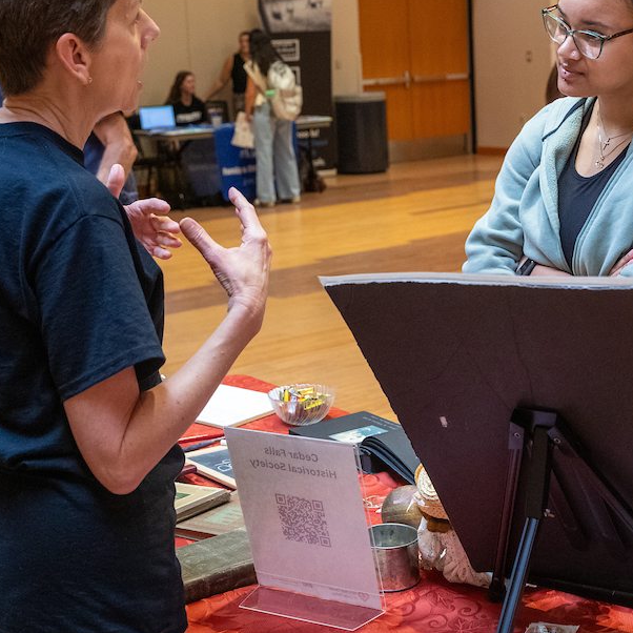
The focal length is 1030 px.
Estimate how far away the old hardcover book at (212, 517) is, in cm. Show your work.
Endpoints: (175, 531), (241, 509)
Physical span ≈ 10.9 cm
Span in the image = √((241 - 175)² + (531 - 509)²) = 70 px
Depth = focal length · physical span / span in the image = 1030 · 10.9 / 70 = 160.4 cm
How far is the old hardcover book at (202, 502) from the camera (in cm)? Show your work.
Endpoints: (174, 500), (229, 500)
Physical span ≈ 8.9 cm
Span in the image = 229 - 174 = 55 px
Depth = focal length · physical span / span in the image = 1030 · 8.9 / 55 = 166.7 cm
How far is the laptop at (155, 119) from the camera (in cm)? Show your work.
Endpoints: (139, 118), (175, 118)
Physical span ≈ 35.4 cm
Span in the image = 175 - 139 = 36 px
Depth = focal length · physical span / span in the image = 1030 · 35.4 / 36 = 1012.8 cm
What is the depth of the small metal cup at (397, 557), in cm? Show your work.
Endpoints: (393, 523), (393, 592)
Physical span ≈ 9.1 cm
Span in the image = 592 - 523 = 69 px
Depth = focal length · physical span / span in the image = 1030 · 9.1 / 69 = 135.8 cm
